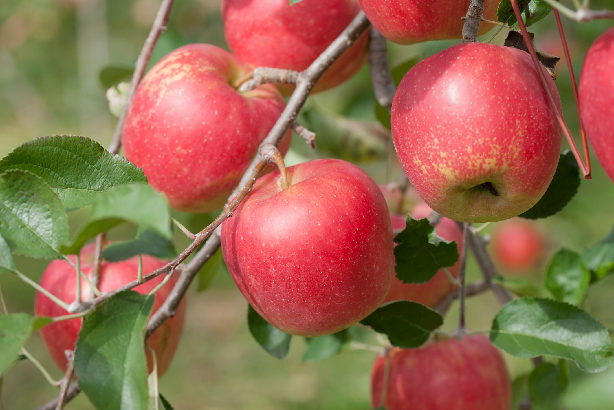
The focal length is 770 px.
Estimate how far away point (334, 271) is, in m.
0.38
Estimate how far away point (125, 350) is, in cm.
36.2
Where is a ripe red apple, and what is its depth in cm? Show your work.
Position in the image: (476, 131)
Edge pixels: (449, 48), (505, 219)
Size in pixels = √((505 - 449)² + (219 - 48)²) = 180 px
Actual size ≈ 8.3 cm
Distance from the camera = focal length · actual size / size in pixels = 770 · 8.3 / 180 = 35.5 cm
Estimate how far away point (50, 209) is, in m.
0.36
